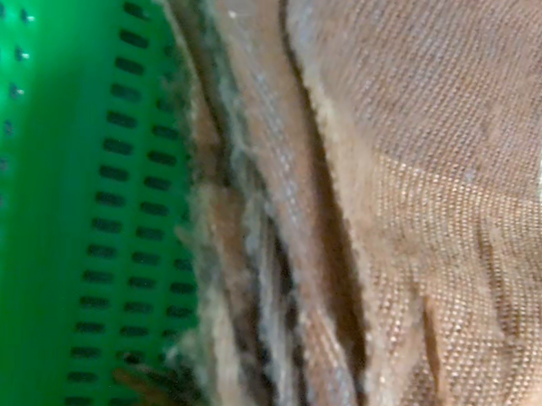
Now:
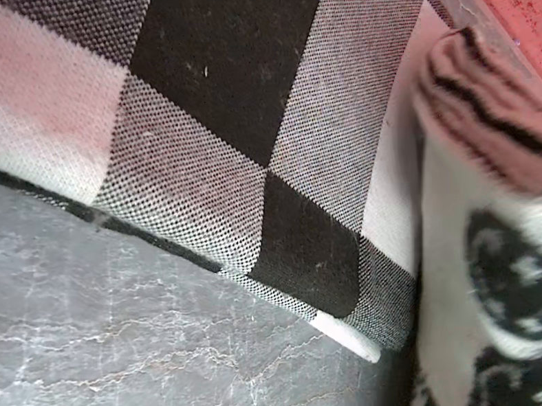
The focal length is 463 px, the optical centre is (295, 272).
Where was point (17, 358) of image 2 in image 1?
out of view
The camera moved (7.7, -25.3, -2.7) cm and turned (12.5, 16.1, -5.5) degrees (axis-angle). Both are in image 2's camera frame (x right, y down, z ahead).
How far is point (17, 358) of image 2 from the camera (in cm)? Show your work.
Match in image 1: out of view, so can't triangulate
Estimated depth: about 17.7 cm
